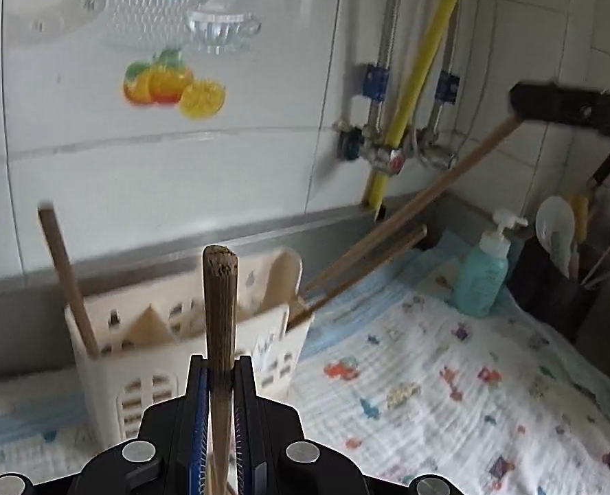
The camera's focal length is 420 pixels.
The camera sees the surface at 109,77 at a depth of 29.1 cm.
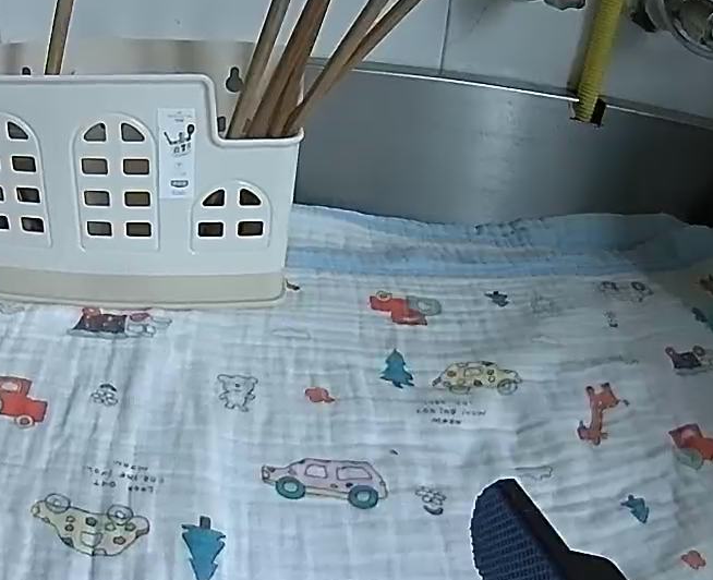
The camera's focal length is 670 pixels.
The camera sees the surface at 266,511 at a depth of 27.4 cm.
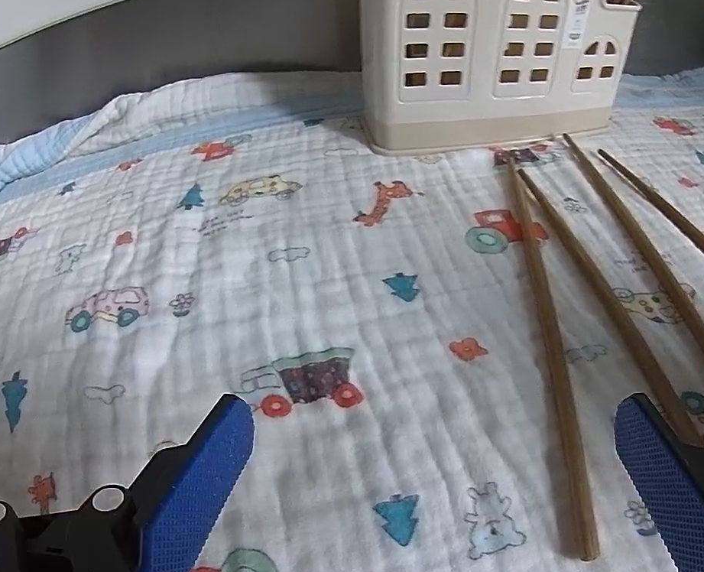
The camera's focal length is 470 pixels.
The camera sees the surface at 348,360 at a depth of 19.3 cm.
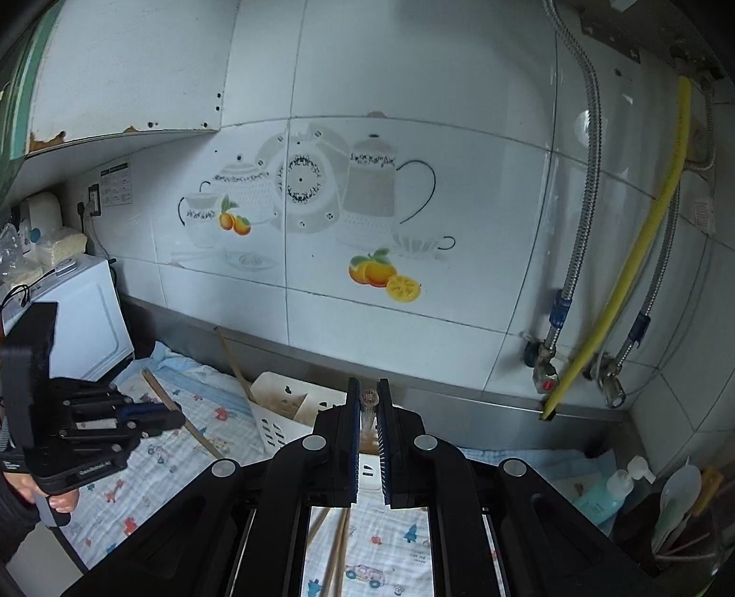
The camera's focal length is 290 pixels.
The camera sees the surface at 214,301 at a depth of 48.8 cm.
